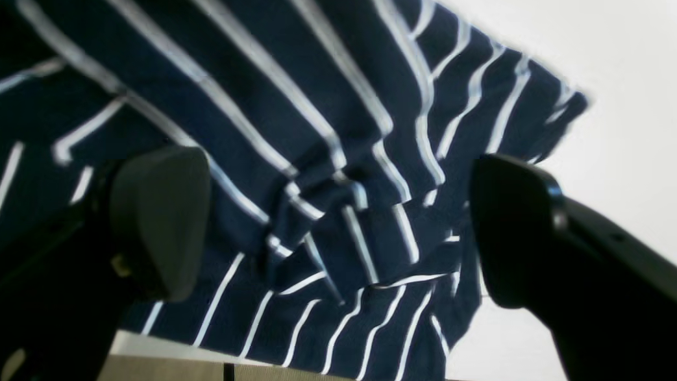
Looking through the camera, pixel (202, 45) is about 164 mm away.
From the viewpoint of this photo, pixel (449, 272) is 241 mm away.
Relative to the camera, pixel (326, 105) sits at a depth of 187 mm.
